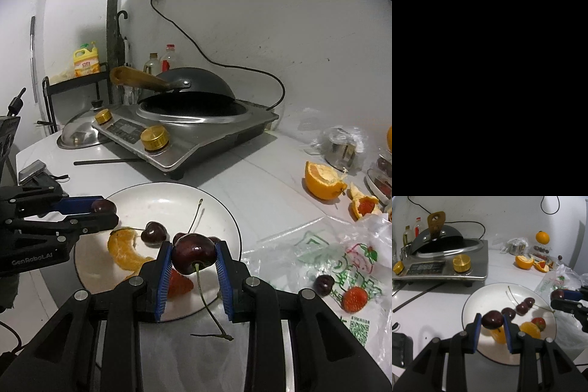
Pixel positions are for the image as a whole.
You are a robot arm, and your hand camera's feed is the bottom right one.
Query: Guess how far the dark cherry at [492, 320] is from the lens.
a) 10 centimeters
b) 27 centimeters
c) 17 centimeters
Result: a) 10 centimeters
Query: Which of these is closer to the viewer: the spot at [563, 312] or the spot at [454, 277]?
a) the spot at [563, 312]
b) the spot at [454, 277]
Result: b) the spot at [454, 277]
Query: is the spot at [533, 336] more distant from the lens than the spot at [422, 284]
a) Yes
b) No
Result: b) No
